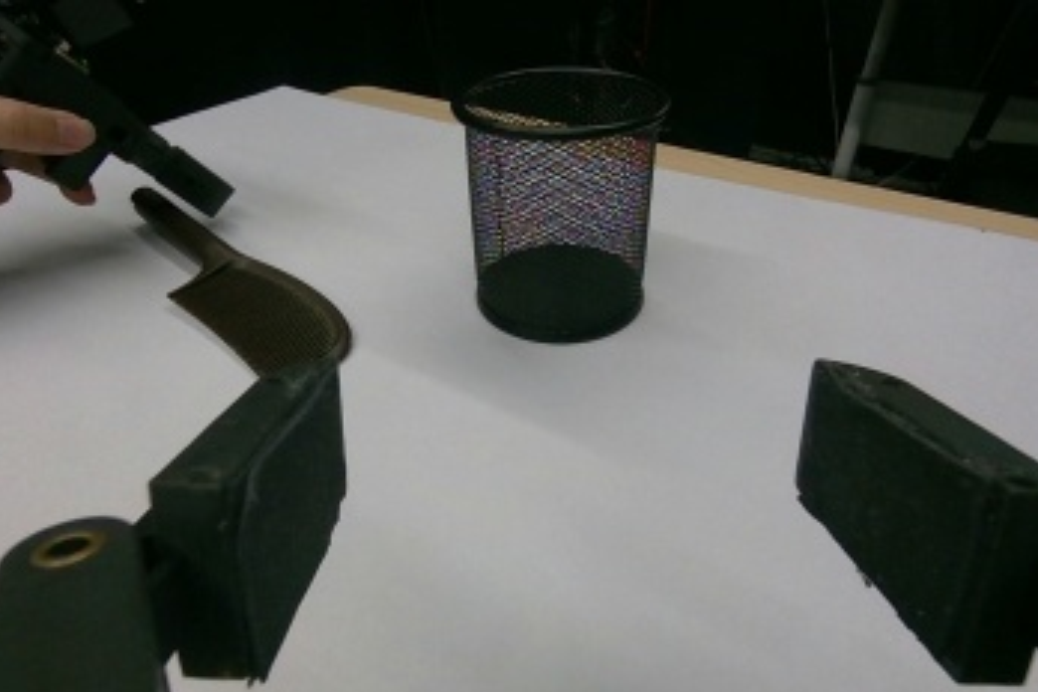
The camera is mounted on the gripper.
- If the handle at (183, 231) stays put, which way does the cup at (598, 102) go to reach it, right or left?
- Left.
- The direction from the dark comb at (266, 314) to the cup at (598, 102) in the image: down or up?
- Up.
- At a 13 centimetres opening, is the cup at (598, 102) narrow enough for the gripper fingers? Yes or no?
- Yes.
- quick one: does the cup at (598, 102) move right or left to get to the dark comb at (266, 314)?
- Left.
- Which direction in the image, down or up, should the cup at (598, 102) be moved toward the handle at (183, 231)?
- Down.
